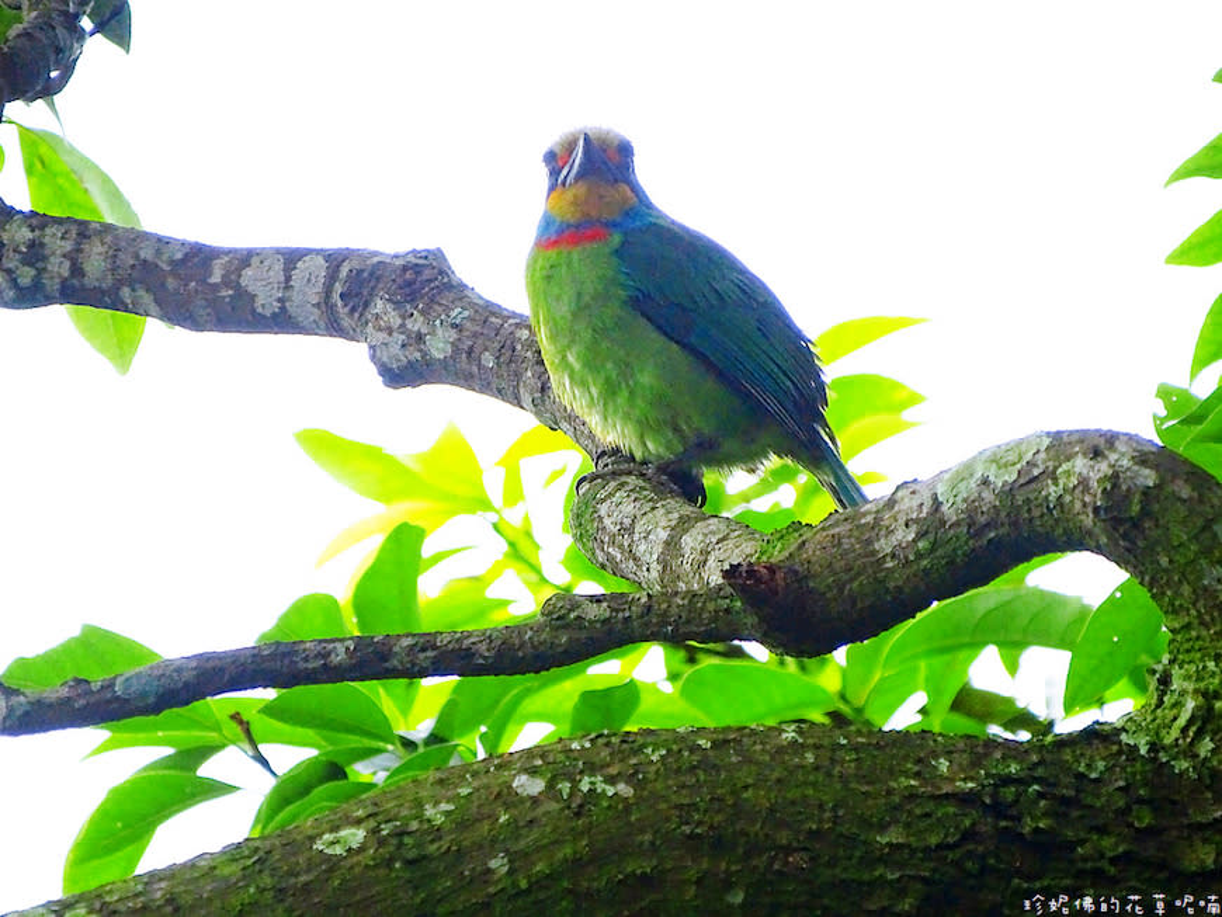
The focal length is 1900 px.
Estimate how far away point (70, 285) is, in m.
0.646
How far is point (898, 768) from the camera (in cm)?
41.8
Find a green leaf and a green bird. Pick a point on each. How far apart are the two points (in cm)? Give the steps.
Green leaf: at (83, 200), depth ≈ 68.9 cm
Green bird: at (667, 330), depth ≈ 69.9 cm
Gap in the image plane ≈ 21.7 cm
Depth gap = 69.9 - 68.9 = 1.0 cm
Straight-line distance = √(gap in the image plane² + depth gap²) = √(21.7² + 1.0²) = 21.7 cm
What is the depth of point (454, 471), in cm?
57.7
